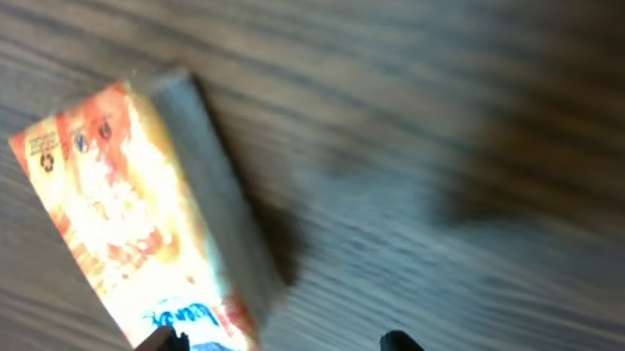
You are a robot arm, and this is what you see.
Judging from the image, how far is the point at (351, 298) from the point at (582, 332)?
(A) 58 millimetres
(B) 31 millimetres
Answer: (A)
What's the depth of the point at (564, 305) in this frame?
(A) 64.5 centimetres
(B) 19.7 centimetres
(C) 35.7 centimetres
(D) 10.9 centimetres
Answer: (D)
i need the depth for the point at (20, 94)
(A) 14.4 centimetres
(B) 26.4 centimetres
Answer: (A)
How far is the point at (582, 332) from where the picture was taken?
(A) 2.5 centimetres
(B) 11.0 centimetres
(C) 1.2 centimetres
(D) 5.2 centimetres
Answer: (B)
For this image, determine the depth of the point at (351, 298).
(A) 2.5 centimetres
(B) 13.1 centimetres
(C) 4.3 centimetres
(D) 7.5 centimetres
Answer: (B)
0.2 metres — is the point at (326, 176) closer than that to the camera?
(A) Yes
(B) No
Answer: (A)
